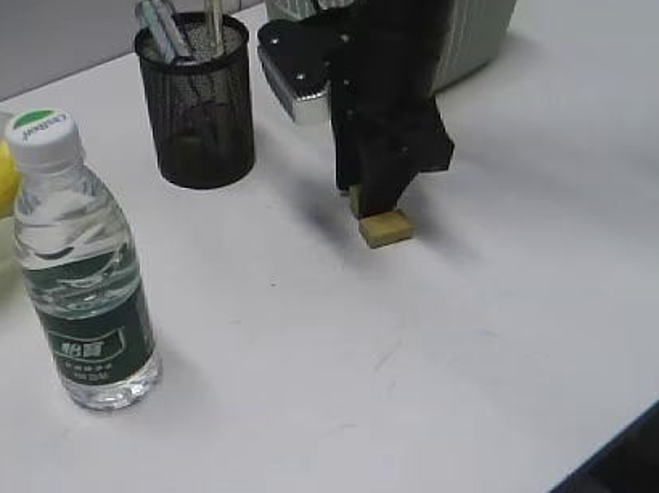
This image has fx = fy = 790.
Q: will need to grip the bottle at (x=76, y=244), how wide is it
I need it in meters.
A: 0.055 meters
